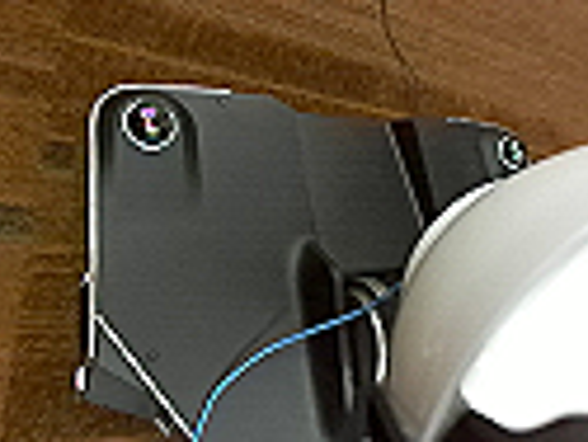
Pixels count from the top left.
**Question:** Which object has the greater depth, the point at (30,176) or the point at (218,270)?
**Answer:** point at (30,176)

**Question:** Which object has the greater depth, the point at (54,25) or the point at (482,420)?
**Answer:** point at (54,25)

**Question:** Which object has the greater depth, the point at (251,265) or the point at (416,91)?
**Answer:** point at (416,91)

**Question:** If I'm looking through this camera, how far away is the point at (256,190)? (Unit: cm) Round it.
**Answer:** 49

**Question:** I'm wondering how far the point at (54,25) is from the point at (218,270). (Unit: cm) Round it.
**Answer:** 56

